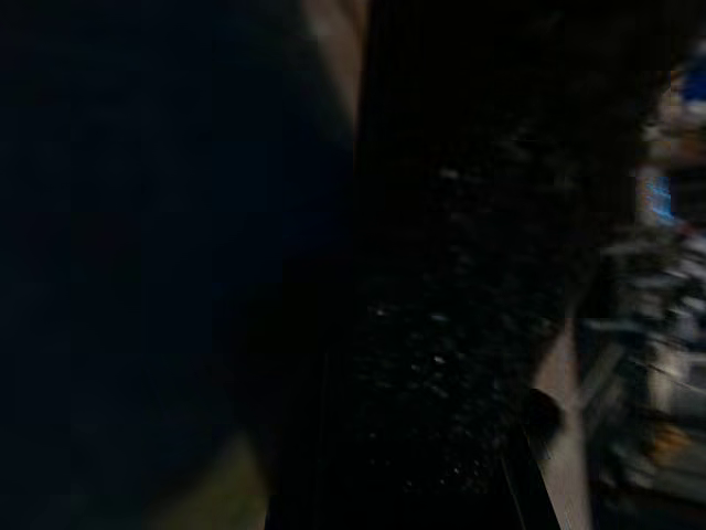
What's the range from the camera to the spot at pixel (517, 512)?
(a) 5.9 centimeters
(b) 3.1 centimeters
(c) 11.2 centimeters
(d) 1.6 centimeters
a
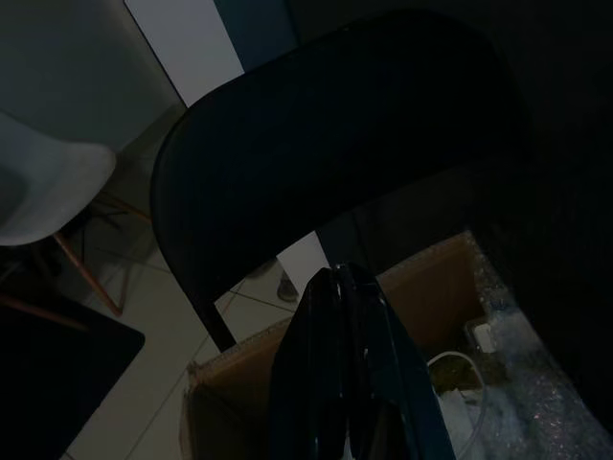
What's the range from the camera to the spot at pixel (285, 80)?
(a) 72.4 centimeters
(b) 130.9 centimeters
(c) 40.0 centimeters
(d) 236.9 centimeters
c
